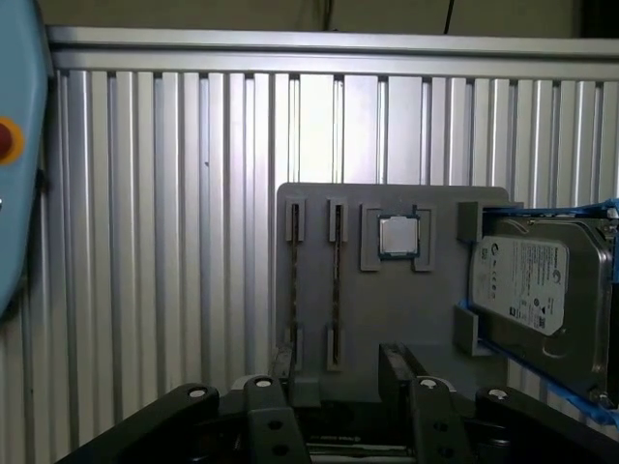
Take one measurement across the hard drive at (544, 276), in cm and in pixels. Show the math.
Actual span ≈ 10.3 cm
Edges: (544, 211), (544, 374)
Span in the image = 374 - 211 = 163 px
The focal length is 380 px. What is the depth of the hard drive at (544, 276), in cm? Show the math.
Depth = focal length × actual span / span in the image = 380 × 10.3 / 163 = 24.0 cm
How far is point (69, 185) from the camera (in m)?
0.332
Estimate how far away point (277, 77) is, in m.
0.333
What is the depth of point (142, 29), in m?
0.327
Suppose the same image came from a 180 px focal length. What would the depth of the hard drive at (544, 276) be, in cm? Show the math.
Depth = focal length × actual span / span in the image = 180 × 10.3 / 163 = 11.4 cm
